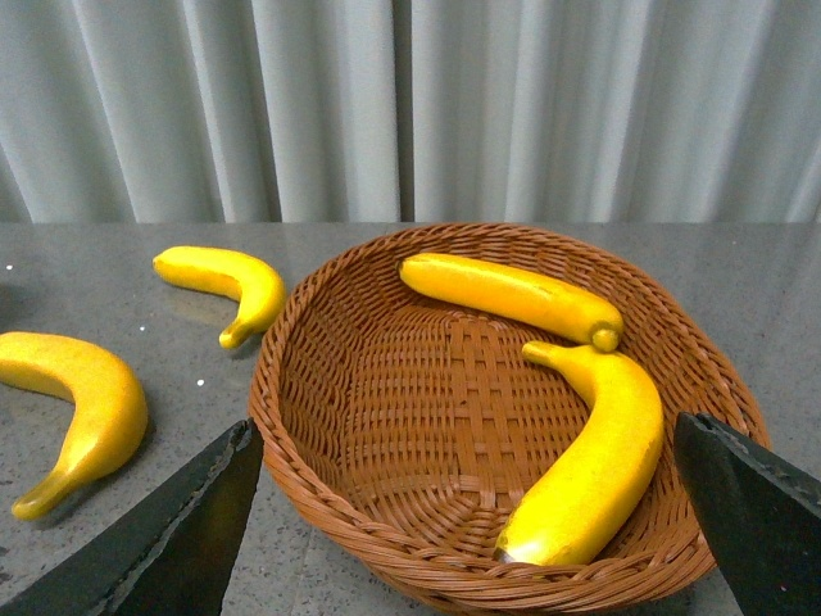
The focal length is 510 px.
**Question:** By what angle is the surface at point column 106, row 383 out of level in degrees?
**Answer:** 8

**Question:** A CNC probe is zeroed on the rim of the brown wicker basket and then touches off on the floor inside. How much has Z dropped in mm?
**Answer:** 55

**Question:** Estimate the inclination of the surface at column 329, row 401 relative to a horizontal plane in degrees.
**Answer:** 46

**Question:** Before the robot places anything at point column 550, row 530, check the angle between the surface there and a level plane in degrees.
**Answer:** 3

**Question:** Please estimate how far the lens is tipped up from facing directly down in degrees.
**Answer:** 60

